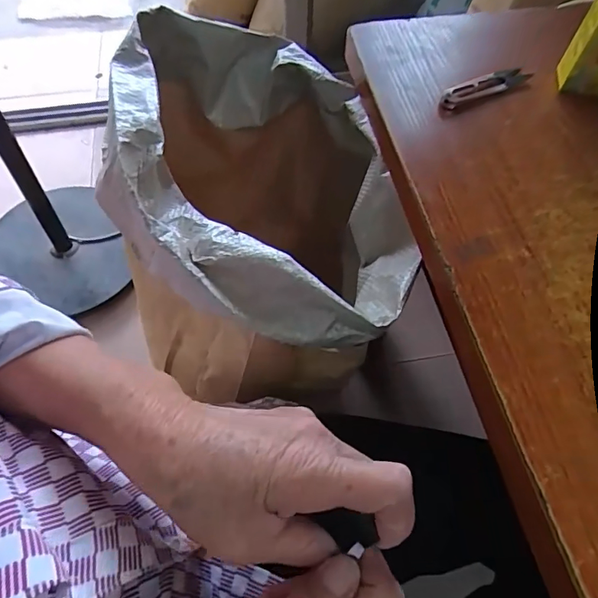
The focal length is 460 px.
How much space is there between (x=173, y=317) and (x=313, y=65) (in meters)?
0.33

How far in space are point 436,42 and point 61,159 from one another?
112.3cm

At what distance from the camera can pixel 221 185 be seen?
720 millimetres

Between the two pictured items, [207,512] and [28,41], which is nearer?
[207,512]

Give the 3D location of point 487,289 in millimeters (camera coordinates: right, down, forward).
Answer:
(135, -7, 328)

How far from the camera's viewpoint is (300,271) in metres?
0.36

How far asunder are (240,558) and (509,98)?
442 mm

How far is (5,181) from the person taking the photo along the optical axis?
4.090 ft

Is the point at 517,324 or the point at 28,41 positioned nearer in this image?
the point at 517,324

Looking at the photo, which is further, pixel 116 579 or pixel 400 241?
pixel 400 241

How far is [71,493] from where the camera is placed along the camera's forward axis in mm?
216

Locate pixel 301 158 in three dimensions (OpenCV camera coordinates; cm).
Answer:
(0.4, -19.6, 64.1)

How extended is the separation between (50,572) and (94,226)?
3.143ft

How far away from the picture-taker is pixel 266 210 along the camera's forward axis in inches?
29.49

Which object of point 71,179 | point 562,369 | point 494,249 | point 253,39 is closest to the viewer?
point 562,369

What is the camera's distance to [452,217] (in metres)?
0.37

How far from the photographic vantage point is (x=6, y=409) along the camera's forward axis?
0.23 m

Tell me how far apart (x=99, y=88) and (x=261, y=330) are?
4.107 feet

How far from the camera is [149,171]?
1.314 ft

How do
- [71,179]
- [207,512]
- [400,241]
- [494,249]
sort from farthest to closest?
1. [71,179]
2. [400,241]
3. [494,249]
4. [207,512]

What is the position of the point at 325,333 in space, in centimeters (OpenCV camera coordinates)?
(2.2, 2.8, 37.5)

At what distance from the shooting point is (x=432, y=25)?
48.0 cm

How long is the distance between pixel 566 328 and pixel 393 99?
0.26 metres
